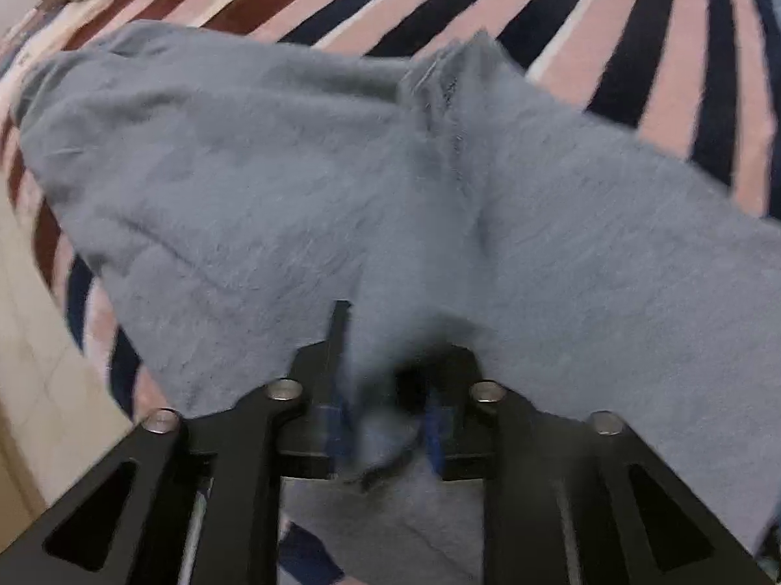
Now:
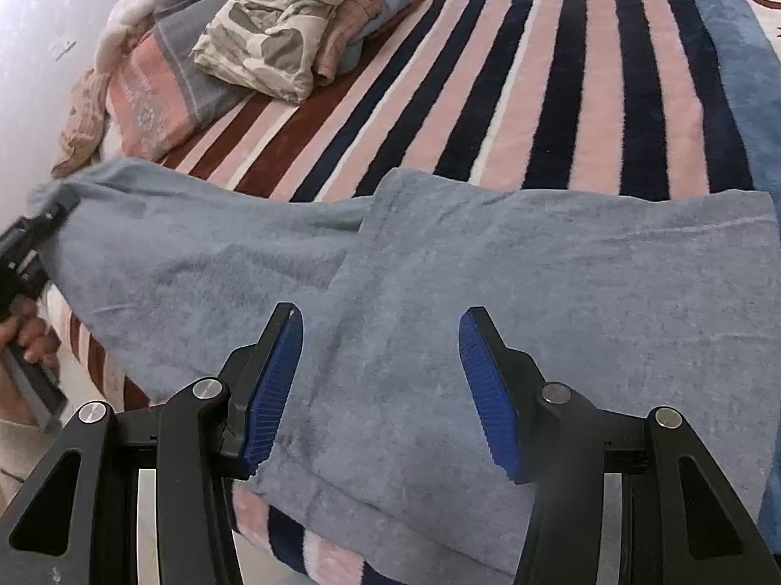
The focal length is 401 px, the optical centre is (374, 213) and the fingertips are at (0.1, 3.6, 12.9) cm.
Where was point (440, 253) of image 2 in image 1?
[513, 159]
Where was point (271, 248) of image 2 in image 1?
[274, 94]
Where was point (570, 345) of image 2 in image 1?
[642, 334]
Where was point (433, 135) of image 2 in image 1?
[488, 14]
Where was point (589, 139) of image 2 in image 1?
[663, 98]
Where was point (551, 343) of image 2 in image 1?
[624, 325]
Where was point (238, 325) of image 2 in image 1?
[205, 173]
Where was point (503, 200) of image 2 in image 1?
[593, 128]
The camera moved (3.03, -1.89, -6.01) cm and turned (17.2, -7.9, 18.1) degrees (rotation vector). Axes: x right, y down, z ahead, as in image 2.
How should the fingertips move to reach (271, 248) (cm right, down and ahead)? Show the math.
In image 1: (274, 94)
Lens distortion: too large to triangulate
Depth ≈ 26.2 cm
Right of the camera ≈ -6.9 cm
Down from the camera ≈ 2.3 cm
Offset = (right, down, depth) − fingertips = (-6.9, 2.3, 26.2) − (0.1, 3.6, 12.9) = (-7.0, -1.3, 13.3) cm
Is that point where the fingertips would close? no
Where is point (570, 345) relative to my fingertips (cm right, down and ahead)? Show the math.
In image 1: (642, 334)
Lens distortion: too large to triangulate
Depth ≈ 15.8 cm
Right of the camera ≈ 8.8 cm
Down from the camera ≈ 6.0 cm
Offset = (right, down, depth) − fingertips = (8.8, 6.0, 15.8) − (0.1, 3.6, 12.9) = (8.7, 2.4, 2.9) cm
Is that point where the fingertips would close? no
